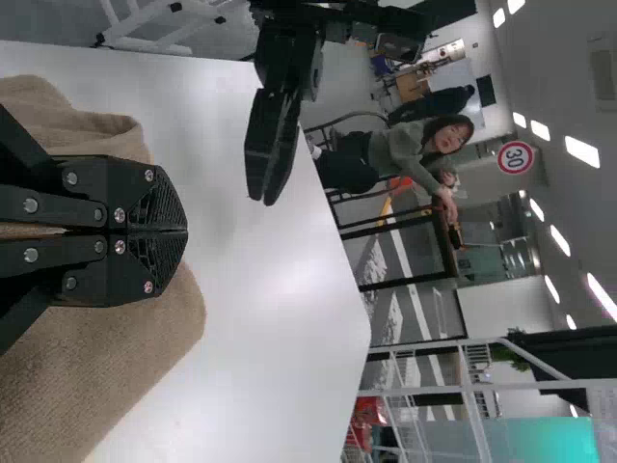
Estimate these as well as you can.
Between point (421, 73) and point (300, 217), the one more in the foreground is point (300, 217).
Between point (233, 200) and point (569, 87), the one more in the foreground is point (233, 200).
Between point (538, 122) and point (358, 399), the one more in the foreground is point (358, 399).
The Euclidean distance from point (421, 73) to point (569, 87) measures 2.52 meters.
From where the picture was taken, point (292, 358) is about 0.51 meters away.
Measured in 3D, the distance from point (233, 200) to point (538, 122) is 6.85 meters.
